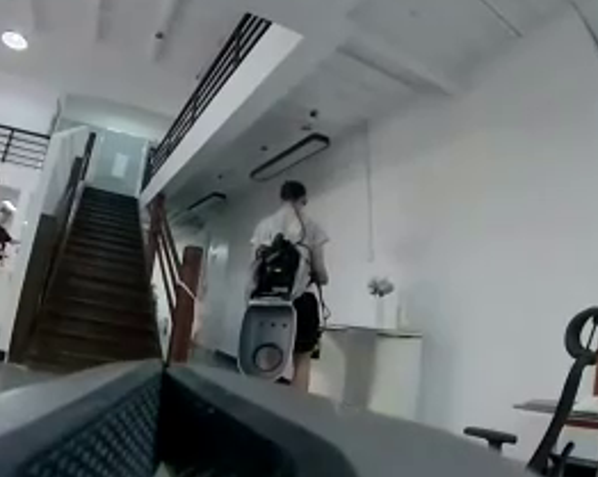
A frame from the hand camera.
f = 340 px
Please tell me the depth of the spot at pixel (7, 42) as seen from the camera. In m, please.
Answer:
4.22 metres
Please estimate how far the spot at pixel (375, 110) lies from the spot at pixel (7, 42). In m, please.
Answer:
6.67 metres
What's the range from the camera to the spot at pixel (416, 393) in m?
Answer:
2.15 metres
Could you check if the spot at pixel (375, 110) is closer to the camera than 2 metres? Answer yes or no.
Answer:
No
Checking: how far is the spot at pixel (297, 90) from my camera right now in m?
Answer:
2.75 metres
